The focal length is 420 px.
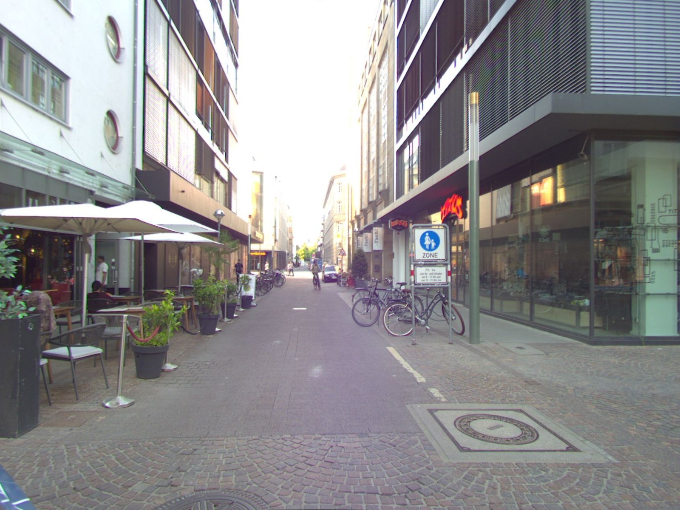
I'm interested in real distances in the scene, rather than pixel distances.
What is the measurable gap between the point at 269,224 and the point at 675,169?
215ft

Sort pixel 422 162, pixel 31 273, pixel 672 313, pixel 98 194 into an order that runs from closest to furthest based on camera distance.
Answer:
1. pixel 672 313
2. pixel 98 194
3. pixel 31 273
4. pixel 422 162

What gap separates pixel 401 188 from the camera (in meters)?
23.0

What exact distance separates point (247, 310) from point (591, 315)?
10102 millimetres

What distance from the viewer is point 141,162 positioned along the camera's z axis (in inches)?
585

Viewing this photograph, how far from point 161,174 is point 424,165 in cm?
1034

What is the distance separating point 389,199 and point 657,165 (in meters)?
18.4

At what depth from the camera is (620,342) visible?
7724 mm

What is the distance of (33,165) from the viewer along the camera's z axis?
9.10 m

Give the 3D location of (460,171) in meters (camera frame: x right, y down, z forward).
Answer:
(3.24, -2.19, 11.57)

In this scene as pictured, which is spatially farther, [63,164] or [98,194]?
[98,194]

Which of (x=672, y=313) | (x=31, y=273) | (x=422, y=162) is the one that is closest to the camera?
(x=672, y=313)

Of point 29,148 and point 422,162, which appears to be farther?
point 422,162

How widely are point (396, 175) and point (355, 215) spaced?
73.6 ft

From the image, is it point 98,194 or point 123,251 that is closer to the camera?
point 98,194

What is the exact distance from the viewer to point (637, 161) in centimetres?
866

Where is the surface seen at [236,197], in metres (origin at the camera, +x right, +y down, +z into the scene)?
(-8.61, -4.63, 34.81)

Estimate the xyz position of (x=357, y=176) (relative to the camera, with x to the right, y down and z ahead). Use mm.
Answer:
(1817, -8100, 44795)

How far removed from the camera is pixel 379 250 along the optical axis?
27168 mm

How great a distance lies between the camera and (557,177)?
37.0 ft

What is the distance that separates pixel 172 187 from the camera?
14.7 m

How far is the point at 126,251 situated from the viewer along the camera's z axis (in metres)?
14.1

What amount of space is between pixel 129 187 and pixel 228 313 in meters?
4.66
